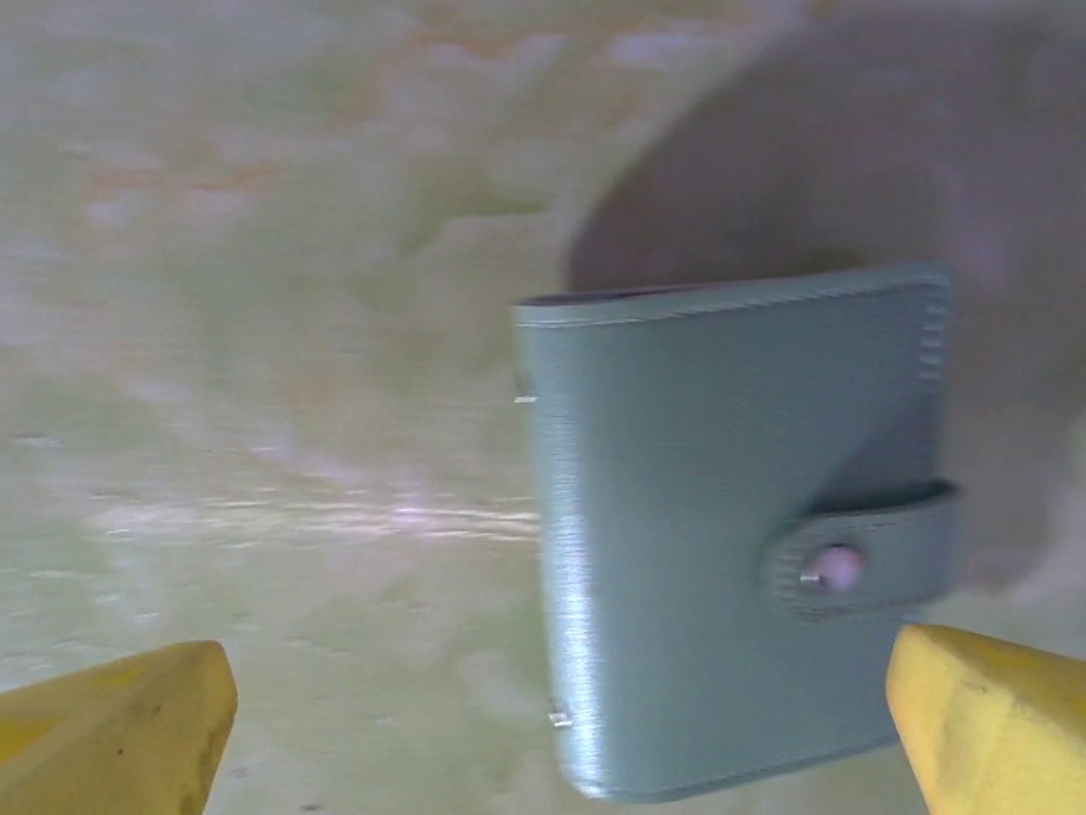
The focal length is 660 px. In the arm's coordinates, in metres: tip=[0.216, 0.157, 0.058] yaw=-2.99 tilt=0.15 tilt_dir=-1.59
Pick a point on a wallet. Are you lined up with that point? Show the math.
Wallet: at (749, 510)
Where the gripper would land: (554, 562)
Offset right in the image ≈ 0.035 m
Offset up in the image ≈ 0.010 m
Image right, in the arm's axes = (cos(yaw), sin(yaw)) = (cos(-2.99), sin(-2.99)) = (-0.989, -0.151)
Image up, in the arm's axes = (-sin(yaw), cos(yaw)) = (0.151, -0.989)
Move = offset right × image right + offset up × image up = 0.035 × (-0.989, -0.151) + 0.010 × (0.151, -0.989) = (-0.033, -0.015) m
New position = tip + move = (0.216, 0.157) + (-0.033, -0.015) = (0.183, 0.142) m
Length of the move = √((-0.033)² + (-0.015)²) = 0.036 m
Lined up (within 0.02 m)? 0.036 ≥ 0.02, so no
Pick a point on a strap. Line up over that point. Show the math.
Strap: at (906, 561)
Where the gripper would land: (554, 562)
Offset right in the image ≈ 0.066 m
Offset up in the image ≈ -0.003 m
Image right, in the arm's axes = (cos(yaw), sin(yaw)) = (cos(-2.99), sin(-2.99)) = (-0.989, -0.151)
Image up, in the arm's axes = (-sin(yaw), cos(yaw)) = (0.151, -0.989)
Move = offset right × image right + offset up × image up = 0.066 × (-0.989, -0.151) + (-0.003) × (0.151, -0.989) = (-0.066, -0.007) m
New position = tip + move = (0.216, 0.157) + (-0.066, -0.007) = (0.150, 0.150) m
Length of the move = √((-0.066)² + (-0.007)²) = 0.066 m
Lined up before moving (within 0.02 m)? 0.066 ≥ 0.02, so no
